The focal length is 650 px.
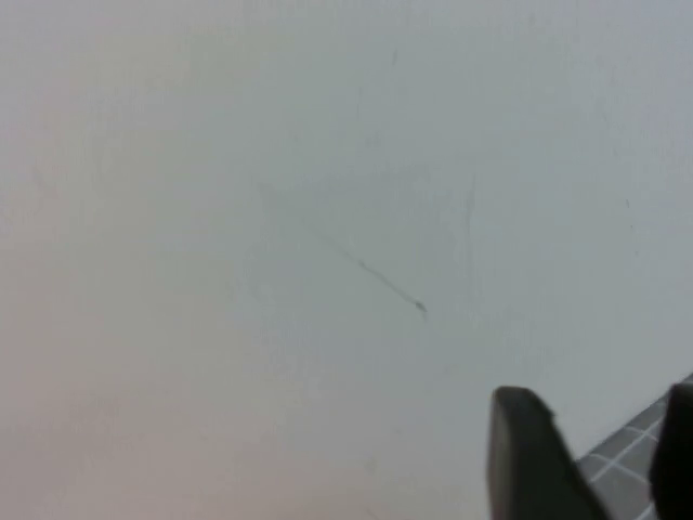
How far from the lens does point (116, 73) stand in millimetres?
343

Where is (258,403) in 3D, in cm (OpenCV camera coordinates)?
(-5.3, 8.5, 41.5)

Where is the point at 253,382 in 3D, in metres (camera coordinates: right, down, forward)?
(-0.056, 0.072, 0.410)

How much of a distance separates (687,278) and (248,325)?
0.42 m

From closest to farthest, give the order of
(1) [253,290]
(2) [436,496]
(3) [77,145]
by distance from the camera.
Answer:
(3) [77,145]
(1) [253,290]
(2) [436,496]

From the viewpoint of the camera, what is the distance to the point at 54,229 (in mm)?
344

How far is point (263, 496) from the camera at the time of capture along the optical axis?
0.43 m

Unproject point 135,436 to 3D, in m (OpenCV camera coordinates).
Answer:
(-0.120, 0.097, 0.381)

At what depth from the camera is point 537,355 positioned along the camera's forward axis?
1.711ft

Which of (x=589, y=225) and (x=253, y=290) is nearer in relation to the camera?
(x=253, y=290)

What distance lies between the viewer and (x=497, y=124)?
46.3cm

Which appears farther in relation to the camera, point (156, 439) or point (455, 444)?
point (455, 444)

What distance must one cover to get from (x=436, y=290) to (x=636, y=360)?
0.773 feet

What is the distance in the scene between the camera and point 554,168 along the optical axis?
49.6 centimetres

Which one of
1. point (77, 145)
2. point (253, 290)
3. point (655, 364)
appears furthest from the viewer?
point (655, 364)

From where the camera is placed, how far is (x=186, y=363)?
38.7 centimetres

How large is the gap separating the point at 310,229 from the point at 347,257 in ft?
0.11

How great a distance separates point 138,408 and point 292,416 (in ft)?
0.33

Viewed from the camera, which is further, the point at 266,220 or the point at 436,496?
the point at 436,496

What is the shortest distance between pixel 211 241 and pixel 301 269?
6.1 centimetres

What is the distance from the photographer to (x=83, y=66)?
0.34 metres

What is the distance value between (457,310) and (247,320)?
0.16m

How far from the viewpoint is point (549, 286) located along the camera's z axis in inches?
20.34
